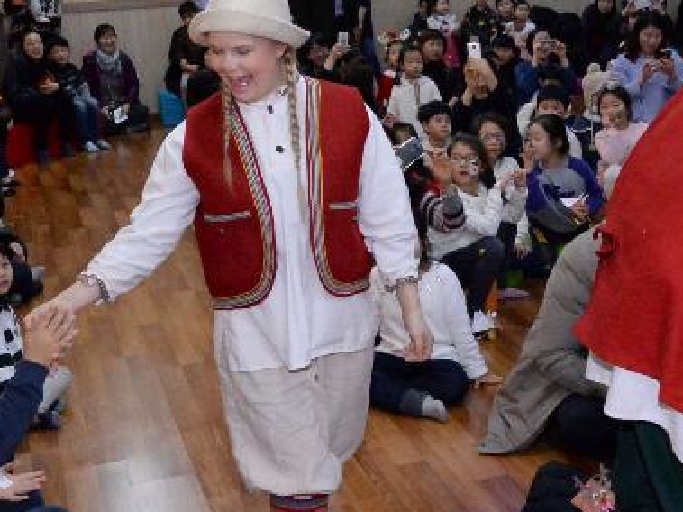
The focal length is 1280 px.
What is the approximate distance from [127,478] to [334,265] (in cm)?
156

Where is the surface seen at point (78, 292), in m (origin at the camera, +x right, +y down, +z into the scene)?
(-0.49, 0.07, 2.50)

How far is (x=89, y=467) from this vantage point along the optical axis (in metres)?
3.98

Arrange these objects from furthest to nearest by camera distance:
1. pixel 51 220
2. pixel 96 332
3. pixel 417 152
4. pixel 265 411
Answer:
1. pixel 51 220
2. pixel 96 332
3. pixel 417 152
4. pixel 265 411

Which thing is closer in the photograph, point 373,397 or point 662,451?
point 662,451

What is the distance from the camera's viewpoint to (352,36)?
9913 mm

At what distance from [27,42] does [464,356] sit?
228 inches

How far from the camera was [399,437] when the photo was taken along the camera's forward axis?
4.03 metres

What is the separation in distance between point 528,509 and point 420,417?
0.95 m

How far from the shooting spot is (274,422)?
2.62 m

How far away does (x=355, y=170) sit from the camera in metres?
2.58

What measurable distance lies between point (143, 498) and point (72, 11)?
7.42 metres

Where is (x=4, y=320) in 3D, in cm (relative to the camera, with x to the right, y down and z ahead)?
(-102, 19, 409)

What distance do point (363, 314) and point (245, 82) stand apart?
1.75ft

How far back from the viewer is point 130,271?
8.64 ft

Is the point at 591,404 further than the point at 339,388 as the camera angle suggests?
Yes

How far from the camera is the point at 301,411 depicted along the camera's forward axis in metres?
2.63

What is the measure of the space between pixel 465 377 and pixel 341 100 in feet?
6.15

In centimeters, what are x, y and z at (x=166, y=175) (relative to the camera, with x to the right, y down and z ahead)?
(-35, -16, 262)

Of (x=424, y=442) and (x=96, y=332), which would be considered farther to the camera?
(x=96, y=332)

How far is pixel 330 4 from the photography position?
31.3ft

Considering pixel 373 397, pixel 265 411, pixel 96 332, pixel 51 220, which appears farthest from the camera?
pixel 51 220

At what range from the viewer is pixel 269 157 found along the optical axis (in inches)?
100.0
